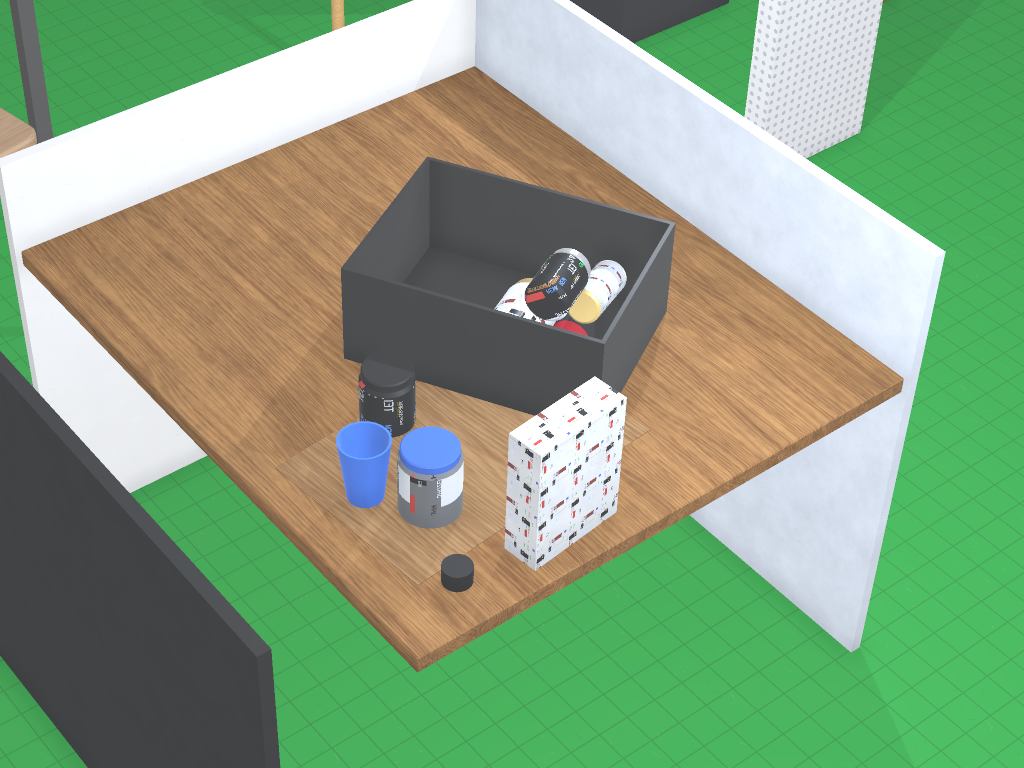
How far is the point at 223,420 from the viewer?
288.5 centimetres

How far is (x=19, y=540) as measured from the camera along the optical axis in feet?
9.667

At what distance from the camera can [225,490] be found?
11.930 ft

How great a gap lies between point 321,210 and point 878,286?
905mm

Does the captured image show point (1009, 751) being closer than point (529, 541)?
No

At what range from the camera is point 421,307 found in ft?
9.393

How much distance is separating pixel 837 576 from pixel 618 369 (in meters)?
0.676

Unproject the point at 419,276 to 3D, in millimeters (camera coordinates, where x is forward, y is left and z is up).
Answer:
(3134, 143, 166)

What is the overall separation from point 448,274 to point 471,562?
63.2 cm

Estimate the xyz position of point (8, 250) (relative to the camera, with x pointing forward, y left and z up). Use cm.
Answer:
(413.2, 102.7, 27.2)

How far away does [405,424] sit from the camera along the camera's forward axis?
112.37 inches

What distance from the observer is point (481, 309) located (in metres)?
2.820

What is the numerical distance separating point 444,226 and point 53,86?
5.762ft

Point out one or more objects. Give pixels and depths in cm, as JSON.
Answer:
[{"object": "box", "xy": [564, 472], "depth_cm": 260.8}, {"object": "can", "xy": [598, 291], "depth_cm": 293.3}]

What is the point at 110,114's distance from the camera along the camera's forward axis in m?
4.503

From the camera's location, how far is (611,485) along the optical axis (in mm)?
2720

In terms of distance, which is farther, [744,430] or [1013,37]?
[1013,37]

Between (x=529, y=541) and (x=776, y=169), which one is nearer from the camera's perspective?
(x=529, y=541)
